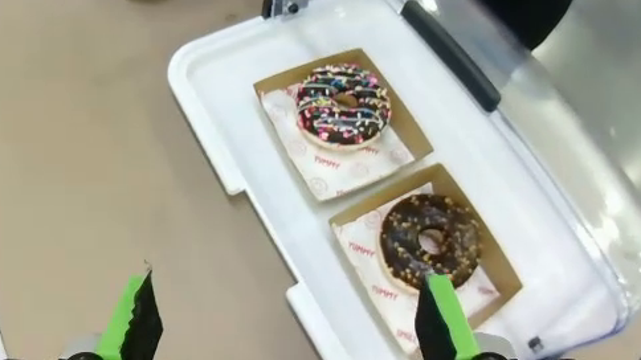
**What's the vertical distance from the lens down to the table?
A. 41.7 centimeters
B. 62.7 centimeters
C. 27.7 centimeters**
A

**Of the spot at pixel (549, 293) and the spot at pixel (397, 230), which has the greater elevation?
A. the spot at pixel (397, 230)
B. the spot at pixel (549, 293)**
A

